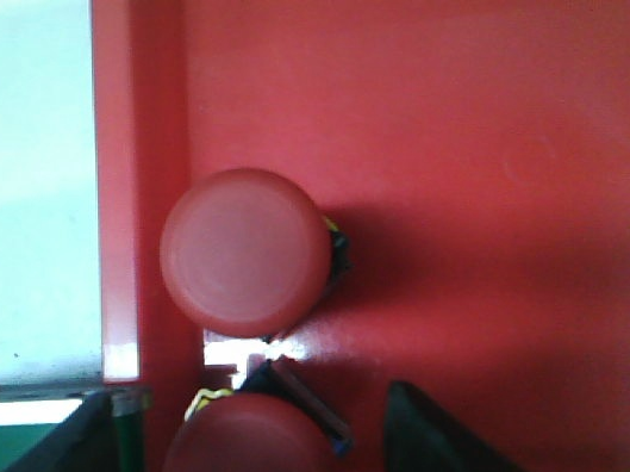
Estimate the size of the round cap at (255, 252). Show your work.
Physical size ≈ 3.9 cm
Endpoints: (161, 252), (330, 252)
Size in pixels = 330 − 161 = 169 px
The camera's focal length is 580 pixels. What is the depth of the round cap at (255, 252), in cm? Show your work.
Depth = focal length × physical size ÷ size in pixels = 580 × 3.9 ÷ 169 = 13.4 cm
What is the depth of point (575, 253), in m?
0.188
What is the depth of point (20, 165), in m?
0.233
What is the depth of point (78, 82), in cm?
23.4
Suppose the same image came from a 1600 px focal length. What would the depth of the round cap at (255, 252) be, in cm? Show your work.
Depth = focal length × physical size ÷ size in pixels = 1600 × 3.9 ÷ 169 = 36.9 cm
